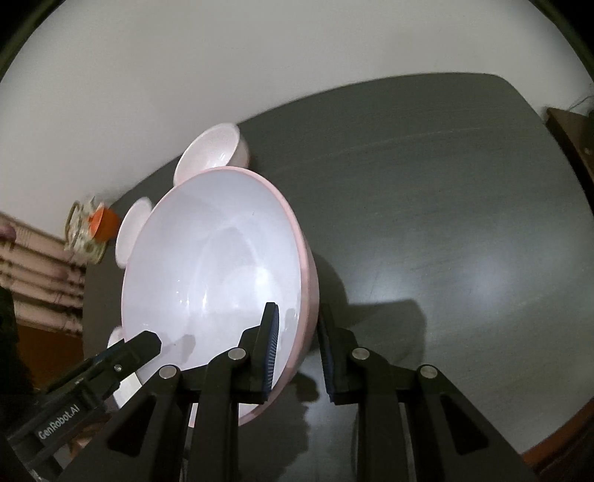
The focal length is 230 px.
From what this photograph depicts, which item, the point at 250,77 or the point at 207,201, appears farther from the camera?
the point at 250,77

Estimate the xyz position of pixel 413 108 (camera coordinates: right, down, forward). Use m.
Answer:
(0.155, -0.189, 0.229)

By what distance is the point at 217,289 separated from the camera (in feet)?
0.532

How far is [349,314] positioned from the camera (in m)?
0.195

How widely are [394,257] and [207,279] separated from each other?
16.1cm

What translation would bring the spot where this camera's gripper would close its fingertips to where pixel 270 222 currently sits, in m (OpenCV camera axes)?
(-0.017, -0.055, 0.012)

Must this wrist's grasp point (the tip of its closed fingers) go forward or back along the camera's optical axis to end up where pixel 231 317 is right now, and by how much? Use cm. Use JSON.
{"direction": "forward", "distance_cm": 2.7}

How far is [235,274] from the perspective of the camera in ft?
0.523

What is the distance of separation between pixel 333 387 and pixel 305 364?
147 mm

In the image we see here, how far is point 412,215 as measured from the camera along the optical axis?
19.8 cm

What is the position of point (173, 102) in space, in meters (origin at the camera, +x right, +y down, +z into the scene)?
(-0.208, -0.254, 0.285)

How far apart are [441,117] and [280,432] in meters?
0.413

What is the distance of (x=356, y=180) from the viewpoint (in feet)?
0.753

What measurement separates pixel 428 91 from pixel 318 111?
0.563 ft

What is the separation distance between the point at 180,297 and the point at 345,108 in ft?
0.987

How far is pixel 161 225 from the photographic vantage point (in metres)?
0.144

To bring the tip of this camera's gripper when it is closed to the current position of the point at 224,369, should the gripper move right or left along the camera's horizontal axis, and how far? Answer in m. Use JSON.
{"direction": "left", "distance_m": 0.024}

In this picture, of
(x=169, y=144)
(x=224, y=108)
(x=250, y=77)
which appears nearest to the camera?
(x=250, y=77)

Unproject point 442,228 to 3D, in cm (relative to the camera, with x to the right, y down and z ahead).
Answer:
(13.9, -2.3, 18.4)

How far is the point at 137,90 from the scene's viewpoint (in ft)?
0.777

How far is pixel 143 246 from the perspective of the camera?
0.141 m

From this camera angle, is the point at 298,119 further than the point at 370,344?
Yes

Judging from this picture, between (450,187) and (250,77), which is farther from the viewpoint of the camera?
(250,77)

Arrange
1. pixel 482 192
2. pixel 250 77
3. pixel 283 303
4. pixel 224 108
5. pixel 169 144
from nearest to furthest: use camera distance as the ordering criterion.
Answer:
pixel 283 303 < pixel 482 192 < pixel 250 77 < pixel 224 108 < pixel 169 144

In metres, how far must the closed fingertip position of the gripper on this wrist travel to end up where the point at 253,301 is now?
0.038

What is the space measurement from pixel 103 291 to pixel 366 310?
1.767 ft

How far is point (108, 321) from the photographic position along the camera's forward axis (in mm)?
343
